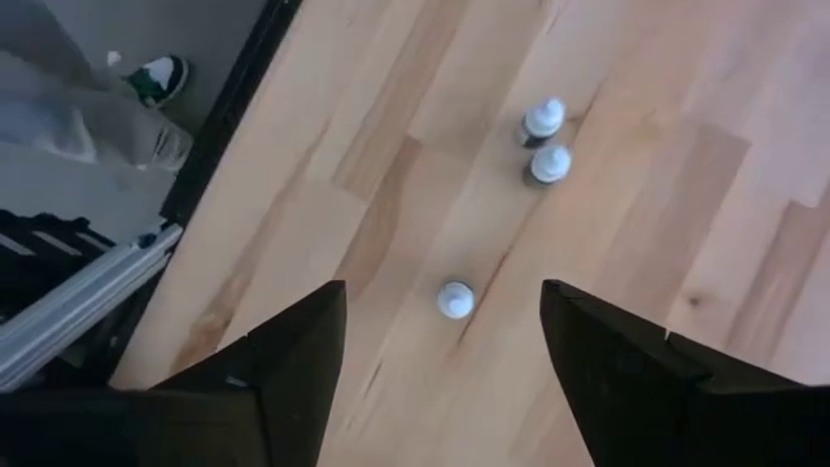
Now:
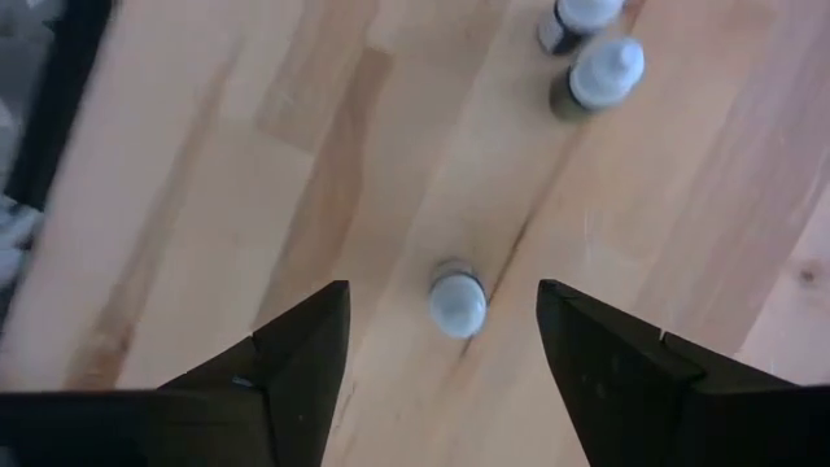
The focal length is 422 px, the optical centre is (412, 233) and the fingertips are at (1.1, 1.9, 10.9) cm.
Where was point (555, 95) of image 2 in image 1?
[525, 173]
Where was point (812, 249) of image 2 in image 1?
[697, 283]
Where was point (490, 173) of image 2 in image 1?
[483, 220]
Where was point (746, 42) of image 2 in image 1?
[649, 147]
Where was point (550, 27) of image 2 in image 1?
[521, 133]
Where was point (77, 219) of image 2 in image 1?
[205, 234]
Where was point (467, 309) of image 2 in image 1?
[463, 307]
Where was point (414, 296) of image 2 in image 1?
[428, 299]
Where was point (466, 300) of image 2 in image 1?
[463, 300]
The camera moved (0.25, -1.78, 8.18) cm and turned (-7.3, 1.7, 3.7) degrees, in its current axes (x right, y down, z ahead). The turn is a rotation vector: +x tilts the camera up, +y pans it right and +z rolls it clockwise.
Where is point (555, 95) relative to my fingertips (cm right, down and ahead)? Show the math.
Match in image 1: (525, 173)
Lens distortion: small
Without the rotation = (525, 173) rotated by (7.3, -1.7, -3.7) degrees = (509, 111)
Disparity in x = 509 - 555 = -46 px
Pixels from centre = 509 - 412 = 97 px
Depth = (focal length * move right - pixels from centre * move ahead) / disparity = (422 * 0.25 - 97 * 8.18) / (-46) = (105.5 - 793.46) / (-46) = -687.96 / (-46) = 15.0 cm
Right of the camera = (x - centre x) * depth / focal length = (555 - 412) * 15.0 / 422 = 5.1 cm
Down from the camera = (y - centre y) * depth / focal length = (95 - 233) * 15.0 / 422 = -4.9 cm
Offset = (right, down, depth) - fingertips = (5.1, -4.9, 15.0) - (1.1, 1.9, 10.9) = (4.0, -6.8, 4.1) cm
Between the fingers? no
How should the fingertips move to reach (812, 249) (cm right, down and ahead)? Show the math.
Match in image 1: (697, 283)
Lens distortion: small
Without the rotation = (697, 283) rotated by (7.3, -1.7, -3.7) degrees = (679, 211)
Disparity in x = 679 - 812 = -133 px
Pixels from centre = 679 - 412 = 267 px
Depth = (focal length * move right - pixels from centre * move ahead) / disparity = (422 * 0.25 - 267 * 8.18) / (-133) = (105.5 - 2184.06) / (-133) = -2078.56 / (-133) = 15.6 cm
Right of the camera ≈ 15.0 cm
Down from the camera ≈ 0.6 cm
Offset = (right, down, depth) - fingertips = (15.0, 0.6, 15.6) - (1.1, 1.9, 10.9) = (13.9, -1.3, 4.7) cm
Between the fingers? no
